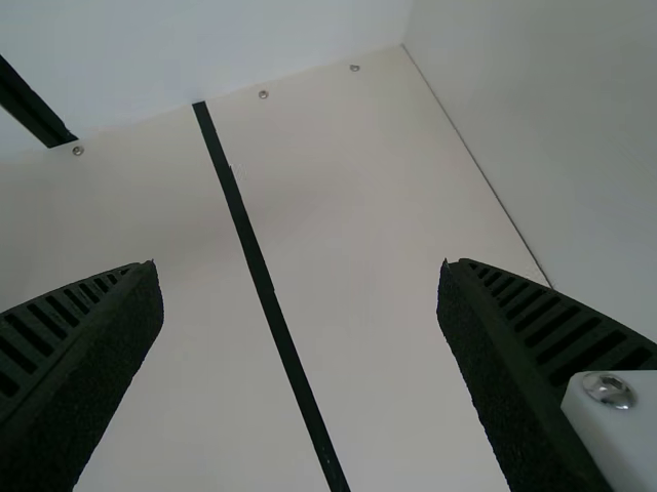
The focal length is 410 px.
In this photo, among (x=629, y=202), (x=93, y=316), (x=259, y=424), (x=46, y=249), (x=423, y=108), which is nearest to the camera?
(x=93, y=316)

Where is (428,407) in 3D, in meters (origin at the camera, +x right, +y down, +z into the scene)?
(0.104, 0.170, 0.420)

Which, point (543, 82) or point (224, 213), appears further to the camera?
point (224, 213)

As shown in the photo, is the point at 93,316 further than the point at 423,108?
No

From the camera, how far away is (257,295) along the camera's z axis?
459mm

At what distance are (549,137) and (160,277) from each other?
0.449 metres

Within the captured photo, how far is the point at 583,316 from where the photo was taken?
0.263 ft

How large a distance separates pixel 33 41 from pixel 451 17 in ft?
1.505

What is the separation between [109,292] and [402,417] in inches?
15.11

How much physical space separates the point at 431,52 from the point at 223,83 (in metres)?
0.286

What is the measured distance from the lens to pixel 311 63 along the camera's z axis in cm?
57.1

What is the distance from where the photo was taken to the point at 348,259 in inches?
18.80

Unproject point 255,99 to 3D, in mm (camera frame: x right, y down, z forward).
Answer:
(-103, -203, 560)

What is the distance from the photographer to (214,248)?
0.479m

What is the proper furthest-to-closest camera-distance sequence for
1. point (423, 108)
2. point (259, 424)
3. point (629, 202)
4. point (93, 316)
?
point (423, 108)
point (259, 424)
point (629, 202)
point (93, 316)

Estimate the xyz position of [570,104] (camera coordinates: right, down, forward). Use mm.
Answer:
(225, -132, 373)

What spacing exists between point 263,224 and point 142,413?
0.793 ft

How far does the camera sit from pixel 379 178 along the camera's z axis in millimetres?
518

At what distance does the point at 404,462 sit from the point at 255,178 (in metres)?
0.366

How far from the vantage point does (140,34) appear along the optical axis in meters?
0.441

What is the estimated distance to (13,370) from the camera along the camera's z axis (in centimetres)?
7.0

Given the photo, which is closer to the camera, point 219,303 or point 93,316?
point 93,316

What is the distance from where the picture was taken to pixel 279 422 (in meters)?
0.411
